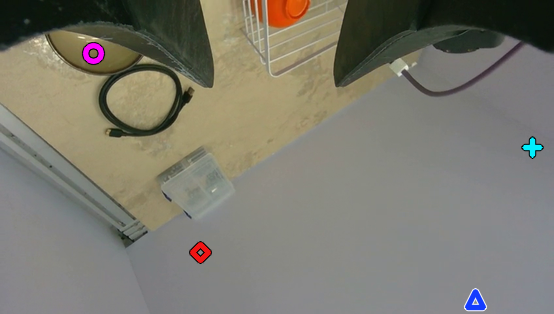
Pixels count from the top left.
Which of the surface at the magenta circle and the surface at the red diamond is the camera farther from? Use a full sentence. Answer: Of the surface at the magenta circle and the surface at the red diamond, the more remote from the camera is the surface at the red diamond.
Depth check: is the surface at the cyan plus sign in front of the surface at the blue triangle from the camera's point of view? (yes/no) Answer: No
